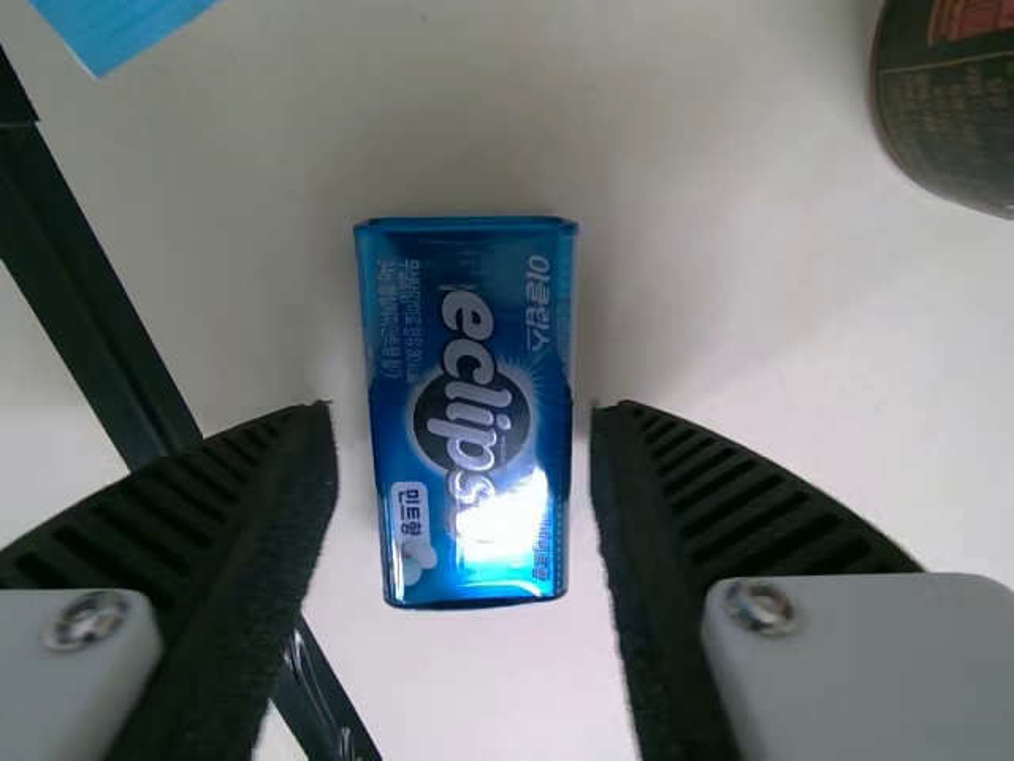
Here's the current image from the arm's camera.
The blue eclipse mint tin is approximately 1.5 inches in width.
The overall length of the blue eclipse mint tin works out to 3.0 inches.
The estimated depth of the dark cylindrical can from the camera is 3.9 inches.
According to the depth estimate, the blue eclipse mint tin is 4.3 inches from the camera.
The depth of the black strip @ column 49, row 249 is 4.8 inches.
